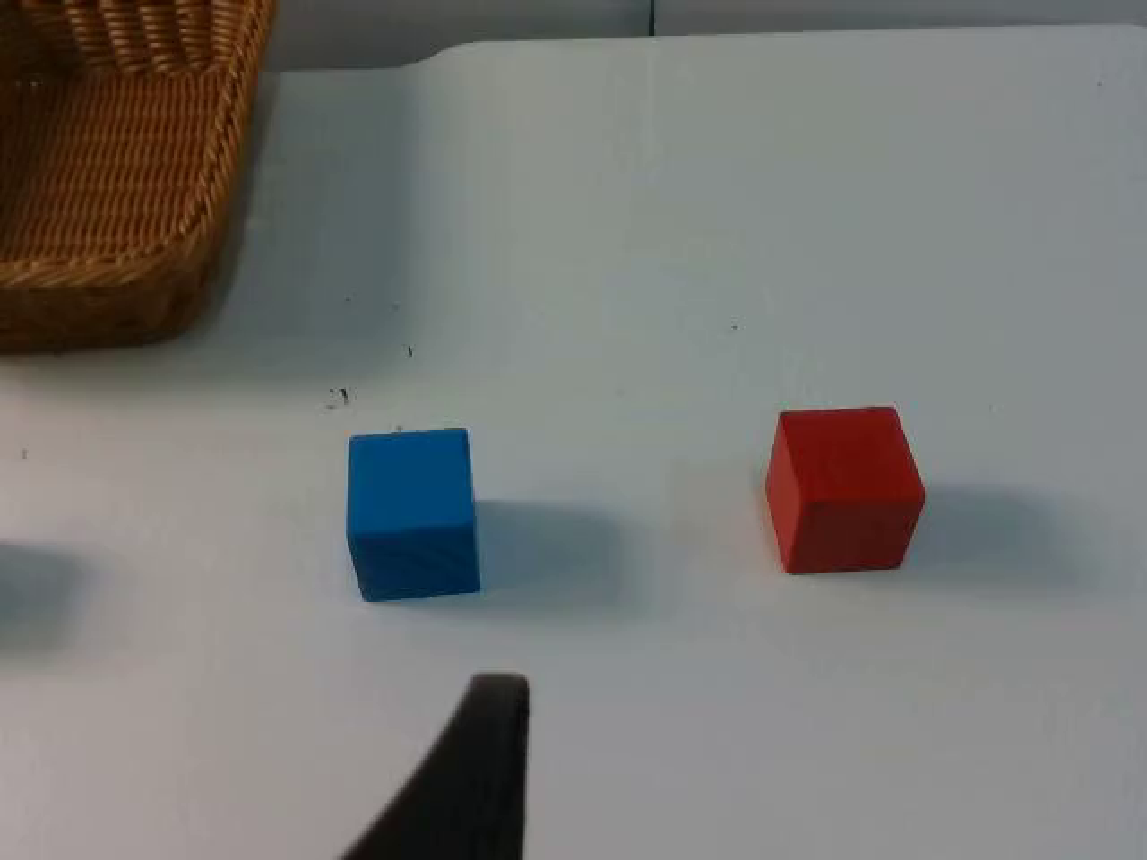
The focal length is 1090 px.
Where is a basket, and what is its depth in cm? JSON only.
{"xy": [126, 199], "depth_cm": 62.7}
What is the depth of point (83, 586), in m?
0.463
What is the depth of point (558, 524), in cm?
48.1
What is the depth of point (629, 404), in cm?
52.7
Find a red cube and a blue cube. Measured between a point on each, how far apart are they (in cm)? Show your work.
Red cube: pixel (845, 488), depth ≈ 42.5 cm
Blue cube: pixel (413, 513), depth ≈ 42.0 cm
Gap in the image plane ≈ 16.7 cm
Depth gap = 42.5 - 42.0 = 0.5 cm
Total distance = √(gap in the image plane² + depth gap²) = √(16.7² + 0.5²) = 16.7 cm
